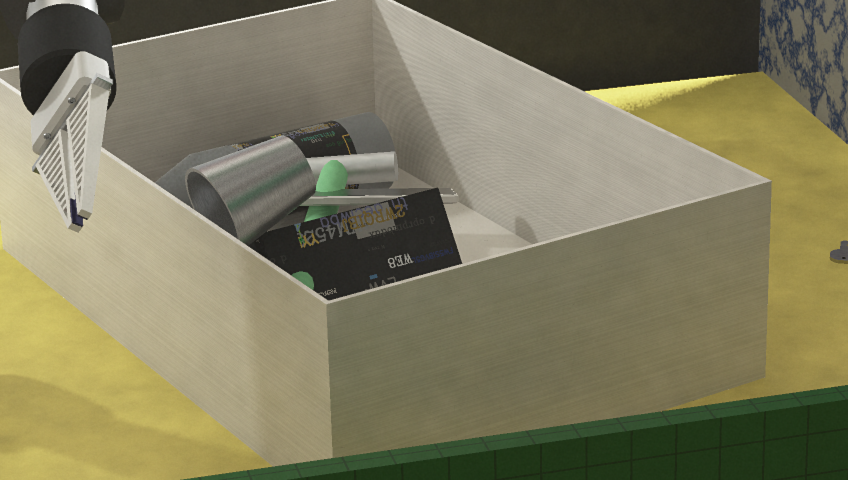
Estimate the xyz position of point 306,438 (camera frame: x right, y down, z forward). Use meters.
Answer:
(-0.086, 0.145, 1.870)

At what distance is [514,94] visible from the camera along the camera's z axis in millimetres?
2270

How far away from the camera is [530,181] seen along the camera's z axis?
2.281 m

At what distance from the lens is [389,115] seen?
8.117 feet

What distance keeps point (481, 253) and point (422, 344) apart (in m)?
0.443

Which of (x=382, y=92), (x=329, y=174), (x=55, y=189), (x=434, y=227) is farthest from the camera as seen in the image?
(x=382, y=92)

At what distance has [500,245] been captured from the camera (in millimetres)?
2301

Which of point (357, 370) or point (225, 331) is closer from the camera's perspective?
point (357, 370)

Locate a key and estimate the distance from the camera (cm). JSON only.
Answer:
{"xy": [840, 253], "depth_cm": 226.7}

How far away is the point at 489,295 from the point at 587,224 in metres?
0.364

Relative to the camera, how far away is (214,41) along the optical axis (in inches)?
93.41

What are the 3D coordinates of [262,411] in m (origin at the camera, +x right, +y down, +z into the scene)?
(-0.122, 0.129, 1.925)

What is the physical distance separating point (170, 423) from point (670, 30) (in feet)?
3.066

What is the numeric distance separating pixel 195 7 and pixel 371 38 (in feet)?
0.715

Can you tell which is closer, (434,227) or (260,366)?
(260,366)

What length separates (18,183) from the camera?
2.256 metres

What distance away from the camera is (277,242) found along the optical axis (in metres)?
2.052

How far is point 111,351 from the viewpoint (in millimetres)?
2124
